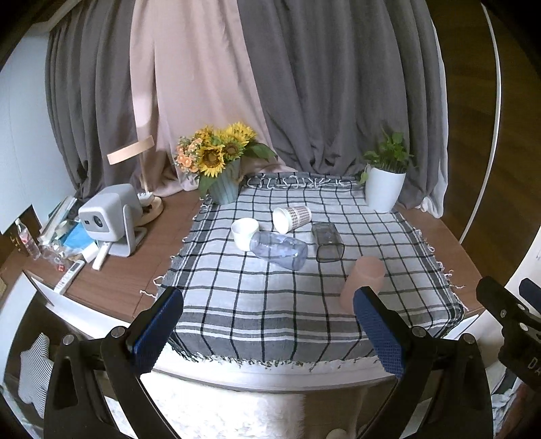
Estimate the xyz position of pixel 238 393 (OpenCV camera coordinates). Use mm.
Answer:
(-136, 775, 744)

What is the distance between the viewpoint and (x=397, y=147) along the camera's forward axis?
1.616 ft

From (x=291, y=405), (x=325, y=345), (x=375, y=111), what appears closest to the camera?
(x=325, y=345)

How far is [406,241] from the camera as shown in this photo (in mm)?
507

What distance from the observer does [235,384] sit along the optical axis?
1.633ft

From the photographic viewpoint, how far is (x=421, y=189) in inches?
23.08

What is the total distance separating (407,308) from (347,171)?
57.1 cm

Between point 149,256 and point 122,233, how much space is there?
107 millimetres

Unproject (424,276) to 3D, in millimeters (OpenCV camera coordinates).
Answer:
(390, 118, 399)

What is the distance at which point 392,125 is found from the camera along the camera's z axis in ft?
1.823

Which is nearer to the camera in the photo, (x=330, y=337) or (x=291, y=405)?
(x=330, y=337)

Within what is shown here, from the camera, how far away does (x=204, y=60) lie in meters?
0.515

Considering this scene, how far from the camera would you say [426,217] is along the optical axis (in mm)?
607

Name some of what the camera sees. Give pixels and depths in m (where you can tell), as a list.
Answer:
- clear dark-rimmed cup (327, 241)
- small white cup (245, 231): 0.521 m
- bluish bottle (278, 249): 0.439 m
- sunflower vase (223, 184): 0.662 m
- patterned paper cup (291, 218): 0.539 m
- grey projector (111, 218): 0.431 m

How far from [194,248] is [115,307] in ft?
0.889

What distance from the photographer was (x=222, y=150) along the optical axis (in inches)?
20.74

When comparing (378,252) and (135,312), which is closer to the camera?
(135,312)

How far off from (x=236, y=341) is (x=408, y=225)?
1.944 ft
